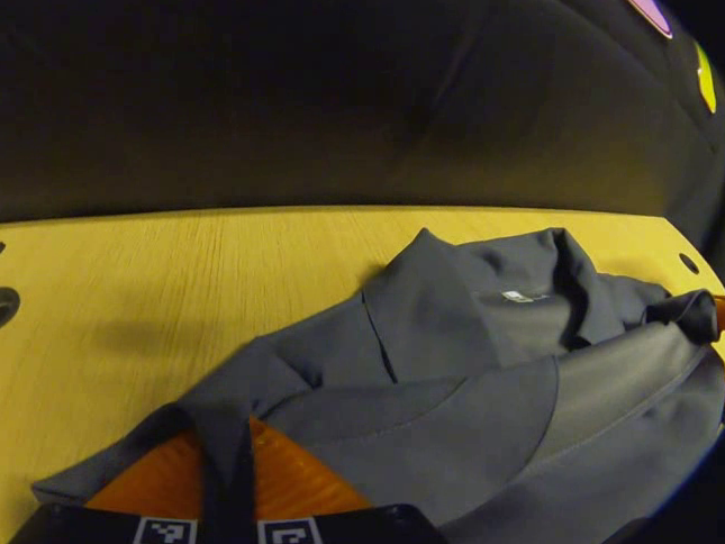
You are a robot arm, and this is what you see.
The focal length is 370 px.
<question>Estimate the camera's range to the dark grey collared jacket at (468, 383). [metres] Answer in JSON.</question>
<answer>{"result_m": 0.190}</answer>
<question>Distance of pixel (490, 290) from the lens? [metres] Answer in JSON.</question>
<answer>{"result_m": 0.256}</answer>
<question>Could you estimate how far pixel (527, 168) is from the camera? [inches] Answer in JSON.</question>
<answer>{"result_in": 11.8}</answer>
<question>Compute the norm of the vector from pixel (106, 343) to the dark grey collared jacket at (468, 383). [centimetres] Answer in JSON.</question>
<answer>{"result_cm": 20.7}</answer>
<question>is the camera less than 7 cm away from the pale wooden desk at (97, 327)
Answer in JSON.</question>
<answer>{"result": false}</answer>
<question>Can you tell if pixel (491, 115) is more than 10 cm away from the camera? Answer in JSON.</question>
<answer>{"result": true}</answer>
